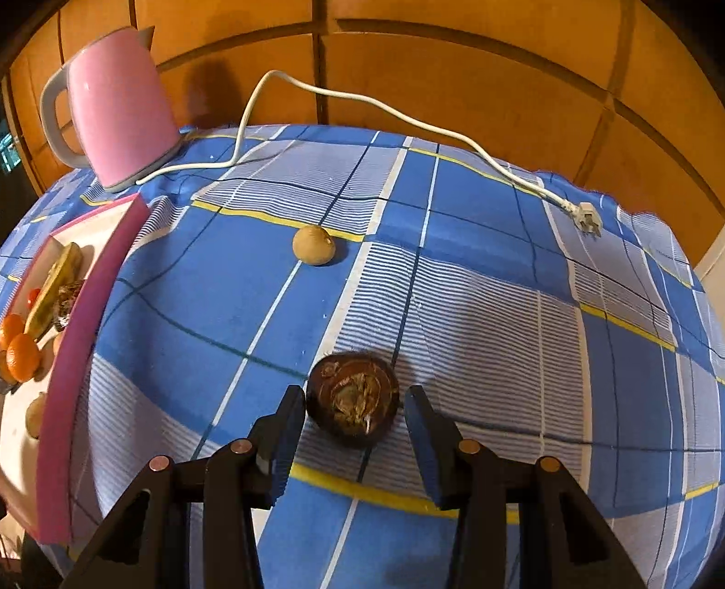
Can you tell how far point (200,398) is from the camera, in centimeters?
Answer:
12.5
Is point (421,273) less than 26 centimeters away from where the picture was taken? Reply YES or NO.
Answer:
YES.
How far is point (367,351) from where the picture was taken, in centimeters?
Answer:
15.0
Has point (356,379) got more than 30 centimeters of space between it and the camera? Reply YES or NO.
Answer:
NO.
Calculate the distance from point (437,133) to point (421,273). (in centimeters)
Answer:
22.7
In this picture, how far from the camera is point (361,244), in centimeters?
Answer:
19.8
